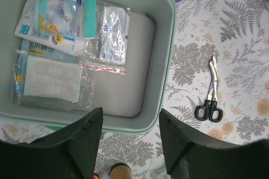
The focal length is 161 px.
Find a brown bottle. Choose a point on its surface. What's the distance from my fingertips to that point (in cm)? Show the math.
Where the fingertips would meet: pixel (129, 111), depth ≈ 14.9 cm
Brown bottle: pixel (119, 172), depth ≈ 30.0 cm
Ahead = object depth - fingertip depth = 30.0 - 14.9 = 15.1 cm
Right of the fingertips ≈ -2.1 cm
Down from the fingertips ≈ 13.4 cm
Total distance = √(ahead² + right² + down²) = √(15.1² + (-2.1)² + 13.4²) = 20.3 cm
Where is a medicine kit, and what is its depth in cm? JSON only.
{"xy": [122, 95], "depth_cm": 31.5}
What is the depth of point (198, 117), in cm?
34.9
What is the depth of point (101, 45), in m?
0.288
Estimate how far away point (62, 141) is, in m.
0.072
